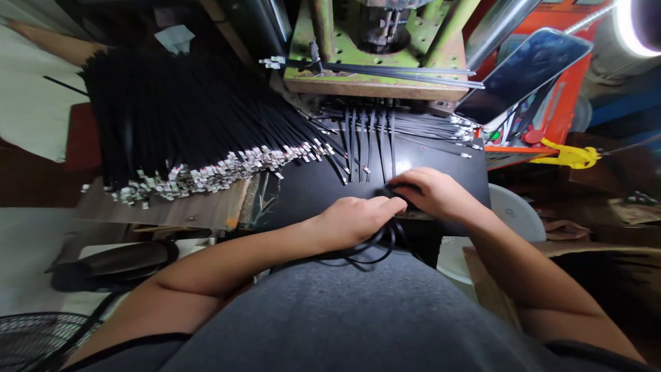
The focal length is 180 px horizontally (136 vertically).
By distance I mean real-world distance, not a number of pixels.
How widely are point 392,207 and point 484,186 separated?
0.773 feet

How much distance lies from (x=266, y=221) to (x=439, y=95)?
0.38m

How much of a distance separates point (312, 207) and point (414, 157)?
236 millimetres

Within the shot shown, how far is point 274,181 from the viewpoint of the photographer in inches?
13.39

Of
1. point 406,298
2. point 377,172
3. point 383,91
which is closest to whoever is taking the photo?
point 406,298

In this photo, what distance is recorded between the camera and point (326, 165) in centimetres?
33.6

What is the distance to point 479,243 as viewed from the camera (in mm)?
227

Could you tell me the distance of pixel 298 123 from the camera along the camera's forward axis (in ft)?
1.12

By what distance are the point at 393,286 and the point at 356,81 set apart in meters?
0.34

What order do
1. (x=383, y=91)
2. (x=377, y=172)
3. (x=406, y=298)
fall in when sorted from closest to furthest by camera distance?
(x=406, y=298), (x=383, y=91), (x=377, y=172)

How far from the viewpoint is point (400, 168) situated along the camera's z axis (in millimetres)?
328

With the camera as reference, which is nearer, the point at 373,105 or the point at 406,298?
the point at 406,298

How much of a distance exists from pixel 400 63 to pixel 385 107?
0.10m

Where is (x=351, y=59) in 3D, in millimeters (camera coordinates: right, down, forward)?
(31, -244, 243)

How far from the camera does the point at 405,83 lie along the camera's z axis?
0.749ft

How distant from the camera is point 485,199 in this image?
12.00 inches

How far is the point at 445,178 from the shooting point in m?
0.23

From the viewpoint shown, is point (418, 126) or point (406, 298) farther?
point (418, 126)

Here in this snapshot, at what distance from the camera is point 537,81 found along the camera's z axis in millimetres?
232

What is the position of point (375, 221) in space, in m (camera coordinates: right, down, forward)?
(0.053, 0.054, 0.204)

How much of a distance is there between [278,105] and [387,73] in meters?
0.21

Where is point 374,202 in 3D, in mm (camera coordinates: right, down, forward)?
(56, 27, 220)
